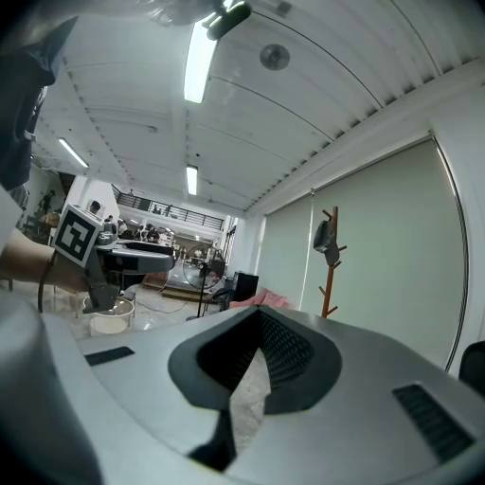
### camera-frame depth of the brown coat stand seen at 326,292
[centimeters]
It's about 83 cm away.

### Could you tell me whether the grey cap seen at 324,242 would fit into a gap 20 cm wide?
yes

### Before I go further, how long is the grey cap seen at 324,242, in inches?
Roughly 11 in at its longest.

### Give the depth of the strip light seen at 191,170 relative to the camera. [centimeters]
214 cm, roughly.

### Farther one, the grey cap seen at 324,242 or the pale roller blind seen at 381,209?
Farther: the pale roller blind

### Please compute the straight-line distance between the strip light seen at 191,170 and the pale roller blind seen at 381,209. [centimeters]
267 cm or so.

